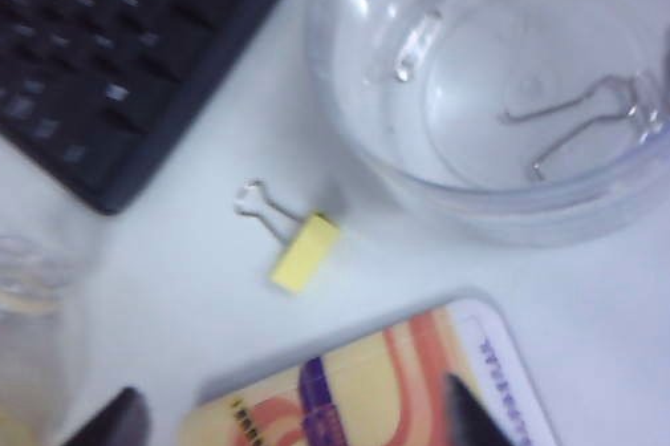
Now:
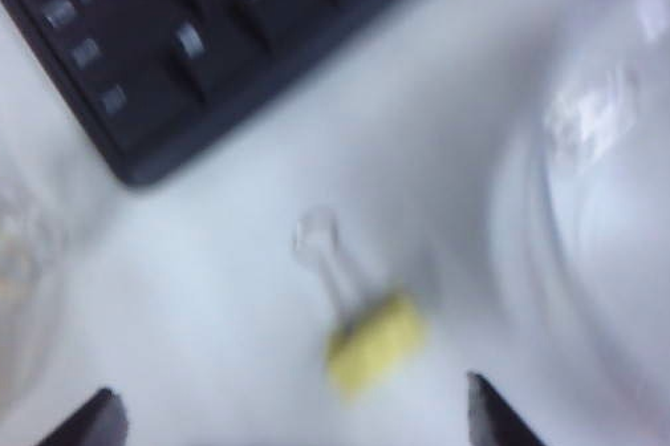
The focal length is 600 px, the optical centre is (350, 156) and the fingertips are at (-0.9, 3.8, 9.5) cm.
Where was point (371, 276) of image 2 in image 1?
[296, 211]
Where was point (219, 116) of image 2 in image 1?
[155, 139]
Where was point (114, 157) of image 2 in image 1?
[89, 196]
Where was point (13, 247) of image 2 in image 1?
[32, 277]
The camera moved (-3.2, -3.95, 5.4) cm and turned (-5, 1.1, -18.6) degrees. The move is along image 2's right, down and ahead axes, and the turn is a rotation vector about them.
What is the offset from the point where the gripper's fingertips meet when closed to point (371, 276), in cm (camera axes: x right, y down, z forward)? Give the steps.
Match in image 1: (296, 211)
Lens distortion: small
Corrected for the turn = (296, 211) rotated by (5, -1.1, 18.6) degrees = (278, 138)
Shift in y = 138 - 276 = -138 px
Pixels from centre = 138 - 156 = -18 px
Depth = (focal length * move down - pixels from centre * move ahead) / shift = (600 * (-3.95) - (-18) * 5.4) / (-138) = (-2370 - (-97.2)) / (-138) = -2272.8 / (-138) = 16.5 cm
Right of the camera = (x - centre x) * depth / focal length = (371 - 350) * 16.5 / 600 = 0.6 cm
Down from the camera = (y - centre y) * depth / focal length = (276 - 156) * 16.5 / 600 = 3.3 cm
From the fingertips = (right, down, depth) - fingertips = (0.6, 3.3, 16.5) - (-0.9, 3.8, 9.5) = (1.5, -0.5, 7.0) cm
Would closing now pinch that exact spot? no
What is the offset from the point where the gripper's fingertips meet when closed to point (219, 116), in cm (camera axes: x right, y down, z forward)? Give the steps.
Match in image 1: (155, 139)
Lens distortion: small
Corrected for the turn = (155, 139) rotated by (5, -1.1, 18.6) degrees = (165, 23)
Shift in y = 23 - 116 = -93 px
Pixels from centre = 23 - 156 = -133 px
Depth = (focal length * move down - pixels from centre * move ahead) / shift = (600 * (-3.95) - (-133) * 5.4) / (-93) = (-2370 - (-718.2)) / (-93) = -1651.8 / (-93) = 17.8 cm
Right of the camera = (x - centre x) * depth / focal length = (219 - 350) * 17.8 / 600 = -3.9 cm
Down from the camera = (y - centre y) * depth / focal length = (116 - 156) * 17.8 / 600 = -1.2 cm
From the fingertips = (right, down, depth) - fingertips = (-3.9, -1.2, 17.8) - (-0.9, 3.8, 9.5) = (-3.0, -5.0, 8.3) cm
Would closing now pinch that exact spot? no
